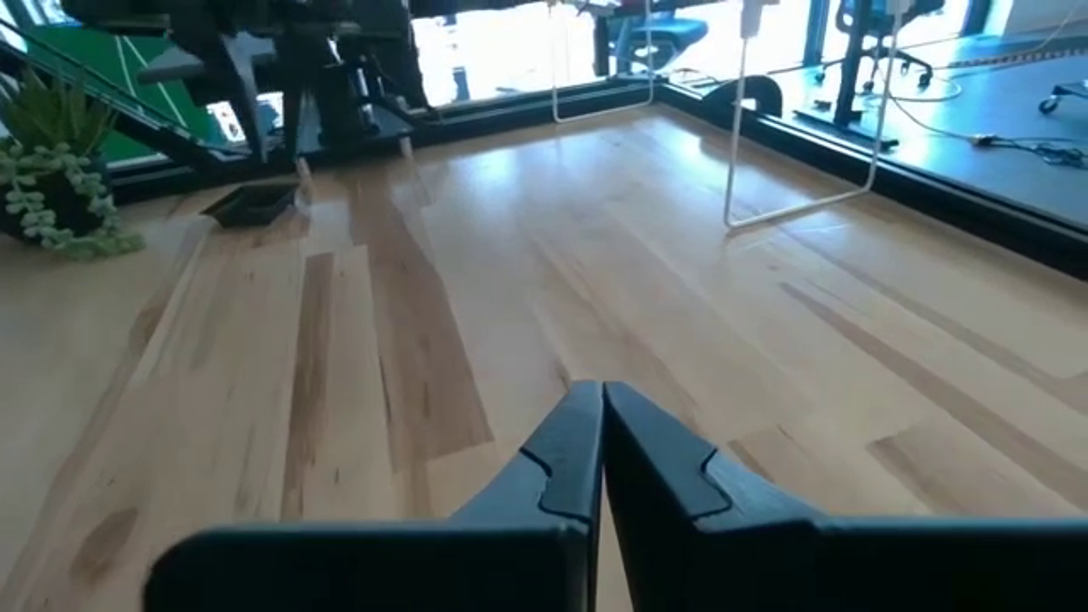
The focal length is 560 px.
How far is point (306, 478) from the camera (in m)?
0.229
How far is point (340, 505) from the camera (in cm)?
21.6
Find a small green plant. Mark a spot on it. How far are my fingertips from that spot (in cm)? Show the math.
Where the fingertips would meet: pixel (609, 401), depth ≈ 10.9 cm
Small green plant: pixel (58, 124), depth ≈ 44.9 cm
Ahead = object depth - fingertip depth = 44.9 - 10.9 = 34.0 cm
Right of the fingertips ≈ -41.6 cm
Down from the fingertips ≈ -16.7 cm
Straight-line distance = √(ahead² + right² + down²) = √(34.0² + (-41.6)² + (-16.7)²) = 56.3 cm
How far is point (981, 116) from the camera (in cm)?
295.5
